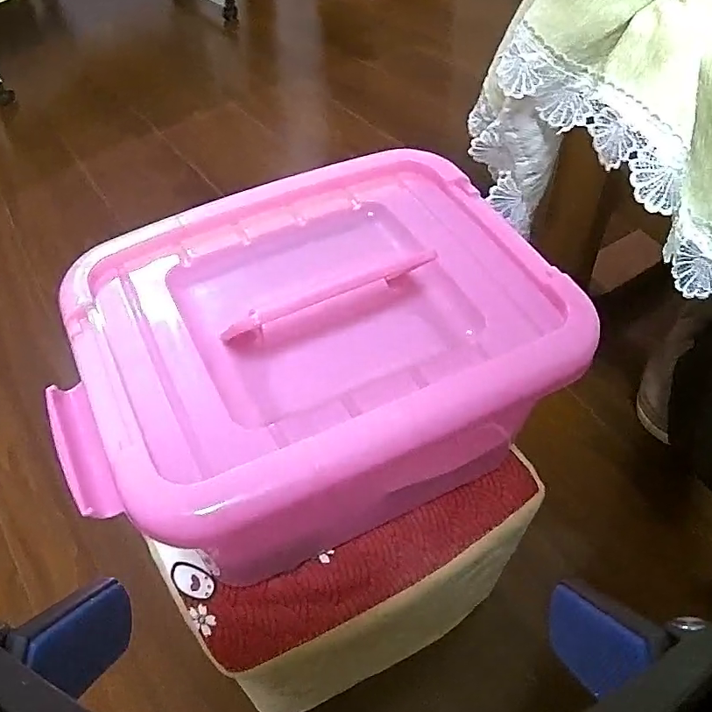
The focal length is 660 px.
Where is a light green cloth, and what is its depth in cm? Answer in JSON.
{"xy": [702, 17], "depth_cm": 36.6}
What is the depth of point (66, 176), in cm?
96.9
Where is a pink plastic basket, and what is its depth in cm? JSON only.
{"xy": [304, 357], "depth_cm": 30.4}
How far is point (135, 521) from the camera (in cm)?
25.1
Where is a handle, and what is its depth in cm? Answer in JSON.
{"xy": [401, 266], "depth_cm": 32.2}
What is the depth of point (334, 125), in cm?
101.3
